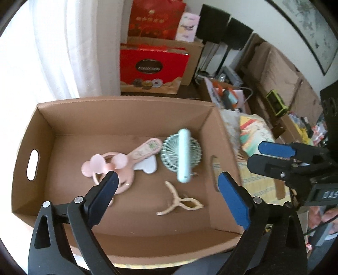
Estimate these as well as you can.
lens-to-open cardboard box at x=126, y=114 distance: 8.9 inches.
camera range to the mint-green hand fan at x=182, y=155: 9.1 inches.
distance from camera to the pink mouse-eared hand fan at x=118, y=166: 8.3 inches.
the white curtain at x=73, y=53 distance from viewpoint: 5.4 inches.
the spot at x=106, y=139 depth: 10.7 inches.
